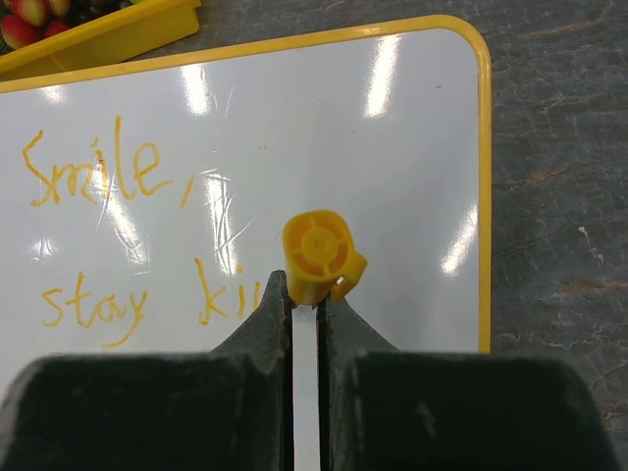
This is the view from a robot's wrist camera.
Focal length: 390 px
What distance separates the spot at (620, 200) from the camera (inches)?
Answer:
12.3 inches
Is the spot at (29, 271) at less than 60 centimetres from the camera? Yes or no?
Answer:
Yes
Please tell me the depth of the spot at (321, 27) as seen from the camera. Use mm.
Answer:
450 millimetres
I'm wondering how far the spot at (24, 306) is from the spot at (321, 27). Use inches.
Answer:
16.0 inches
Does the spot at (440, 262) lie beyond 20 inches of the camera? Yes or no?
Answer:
No
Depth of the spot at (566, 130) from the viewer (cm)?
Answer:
34.4 centimetres
